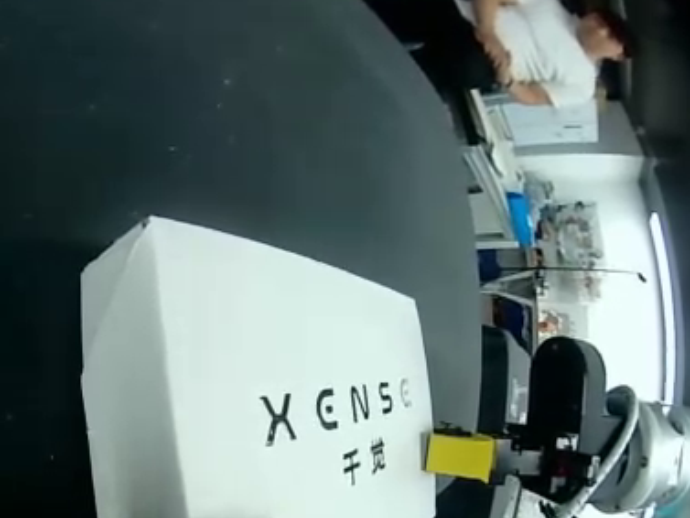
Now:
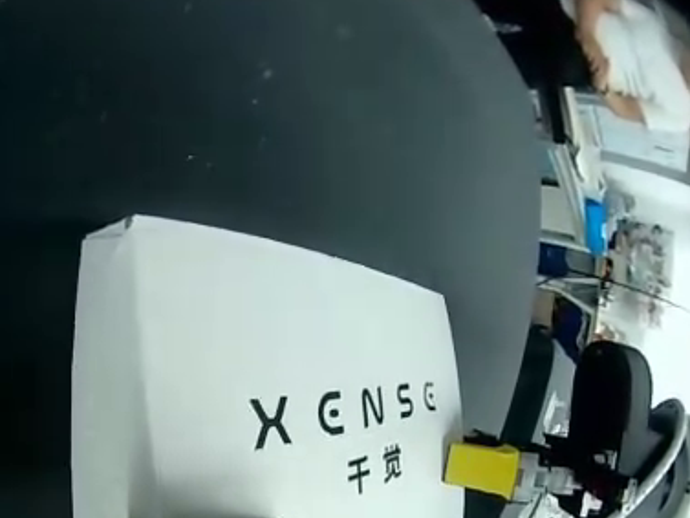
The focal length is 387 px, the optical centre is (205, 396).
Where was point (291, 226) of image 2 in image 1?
[270, 229]
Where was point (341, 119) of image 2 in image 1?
[295, 134]
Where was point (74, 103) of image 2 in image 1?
[66, 110]
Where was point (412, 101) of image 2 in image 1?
[349, 117]
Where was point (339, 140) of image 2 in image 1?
[297, 152]
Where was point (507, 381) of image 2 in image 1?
[473, 375]
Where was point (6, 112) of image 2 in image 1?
[2, 114]
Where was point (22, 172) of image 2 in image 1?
[20, 170]
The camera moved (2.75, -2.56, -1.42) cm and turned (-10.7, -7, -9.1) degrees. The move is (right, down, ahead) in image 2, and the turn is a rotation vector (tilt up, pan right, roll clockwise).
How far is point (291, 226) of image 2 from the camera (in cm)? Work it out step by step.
Same point in image 1: (270, 229)
Lens distortion: too large to triangulate
Depth by eye ≈ 17.2 cm
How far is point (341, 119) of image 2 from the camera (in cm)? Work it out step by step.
Same point in image 1: (295, 134)
Lens distortion: too large to triangulate
Depth by eye ≈ 16.5 cm
